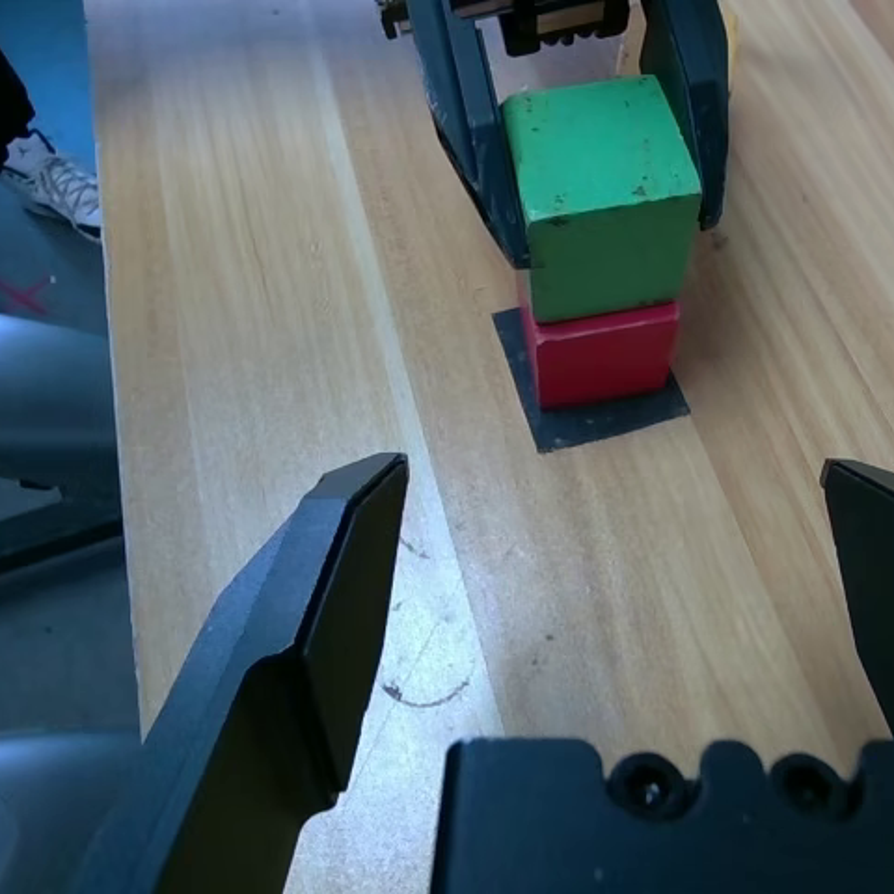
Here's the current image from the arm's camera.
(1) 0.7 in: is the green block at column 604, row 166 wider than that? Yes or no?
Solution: yes
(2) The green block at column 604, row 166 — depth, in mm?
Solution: 170 mm
